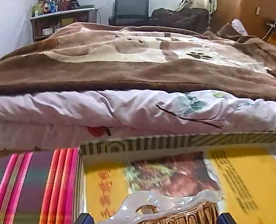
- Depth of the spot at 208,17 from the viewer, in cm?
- Around 227.2 cm.
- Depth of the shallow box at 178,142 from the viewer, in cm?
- Around 26.8 cm.
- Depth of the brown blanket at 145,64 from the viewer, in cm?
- Around 78.4 cm.
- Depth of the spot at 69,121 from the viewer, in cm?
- Around 52.0 cm.
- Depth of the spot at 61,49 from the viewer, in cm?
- Around 76.3 cm.
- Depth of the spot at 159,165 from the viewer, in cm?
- Around 25.7 cm.
